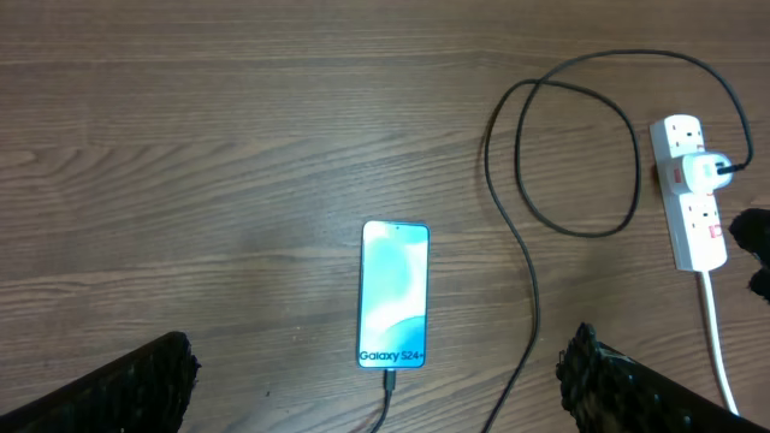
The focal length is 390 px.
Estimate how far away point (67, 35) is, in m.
0.393
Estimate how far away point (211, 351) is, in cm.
39.4
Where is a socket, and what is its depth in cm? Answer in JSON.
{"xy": [699, 247], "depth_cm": 50.2}
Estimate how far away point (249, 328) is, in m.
0.403
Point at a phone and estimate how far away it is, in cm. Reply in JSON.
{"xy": [397, 241], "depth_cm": 43.7}
